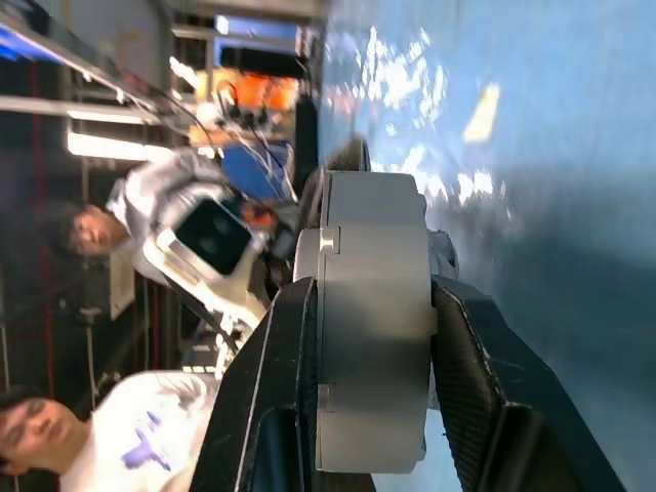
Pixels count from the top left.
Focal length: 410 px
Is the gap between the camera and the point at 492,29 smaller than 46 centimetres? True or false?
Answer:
True
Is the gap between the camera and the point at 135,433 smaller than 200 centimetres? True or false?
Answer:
True
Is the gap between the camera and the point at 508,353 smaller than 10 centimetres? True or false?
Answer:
True
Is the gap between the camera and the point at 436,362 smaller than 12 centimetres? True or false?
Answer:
True
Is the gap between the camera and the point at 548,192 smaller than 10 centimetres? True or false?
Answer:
False
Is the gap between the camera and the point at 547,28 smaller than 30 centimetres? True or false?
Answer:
True
